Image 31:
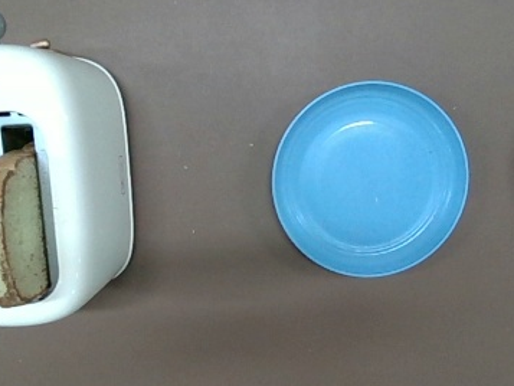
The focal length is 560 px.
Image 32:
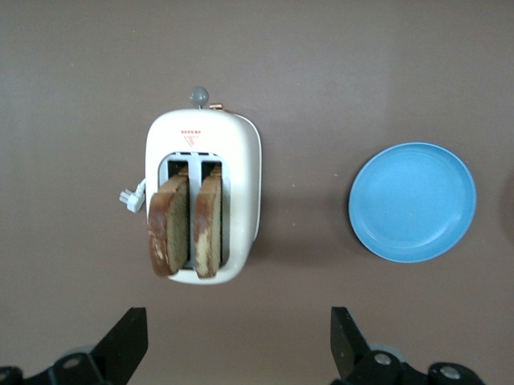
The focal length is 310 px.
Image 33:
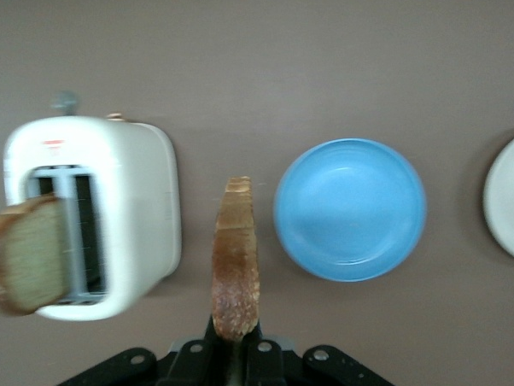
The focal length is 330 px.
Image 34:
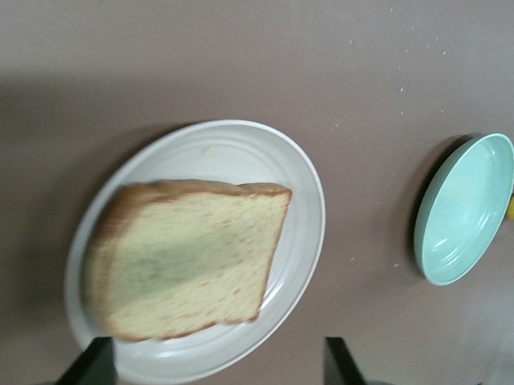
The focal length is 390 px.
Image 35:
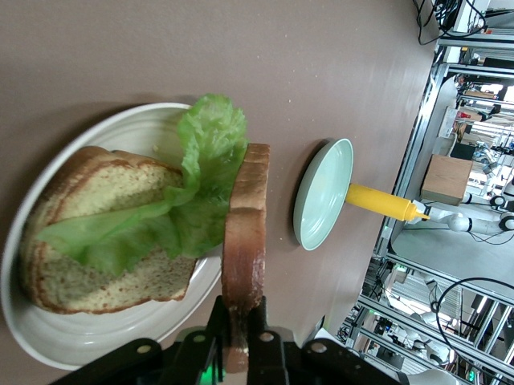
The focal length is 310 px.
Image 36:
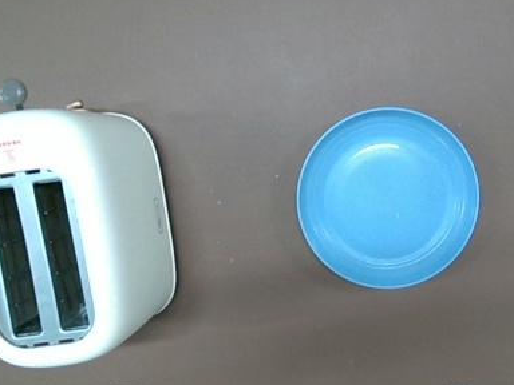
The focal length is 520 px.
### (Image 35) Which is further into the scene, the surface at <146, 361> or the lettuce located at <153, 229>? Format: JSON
{"estimate": "lettuce located at <153, 229>"}

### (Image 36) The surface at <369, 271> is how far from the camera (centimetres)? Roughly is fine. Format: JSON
{"estimate_cm": 57}

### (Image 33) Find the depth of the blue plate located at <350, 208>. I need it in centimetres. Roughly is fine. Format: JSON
{"estimate_cm": 47}

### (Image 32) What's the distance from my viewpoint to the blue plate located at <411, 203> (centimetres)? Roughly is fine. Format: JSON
{"estimate_cm": 51}

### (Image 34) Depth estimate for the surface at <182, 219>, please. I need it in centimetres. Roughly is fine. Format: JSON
{"estimate_cm": 25}

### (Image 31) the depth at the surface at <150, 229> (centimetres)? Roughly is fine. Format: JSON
{"estimate_cm": 59}

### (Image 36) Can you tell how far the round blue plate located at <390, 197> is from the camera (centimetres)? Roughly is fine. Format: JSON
{"estimate_cm": 56}

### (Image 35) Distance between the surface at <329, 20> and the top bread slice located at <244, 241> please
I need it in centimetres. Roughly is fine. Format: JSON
{"estimate_cm": 37}

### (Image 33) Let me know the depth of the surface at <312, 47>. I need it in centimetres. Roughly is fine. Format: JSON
{"estimate_cm": 45}

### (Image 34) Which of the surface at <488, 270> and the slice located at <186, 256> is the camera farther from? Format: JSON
{"estimate": "surface at <488, 270>"}

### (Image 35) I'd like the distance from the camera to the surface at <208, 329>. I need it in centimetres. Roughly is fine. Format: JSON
{"estimate_cm": 13}

